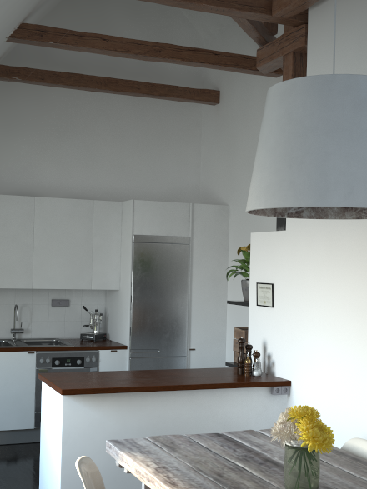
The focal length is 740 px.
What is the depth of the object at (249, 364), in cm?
550.2
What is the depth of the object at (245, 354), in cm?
558.4
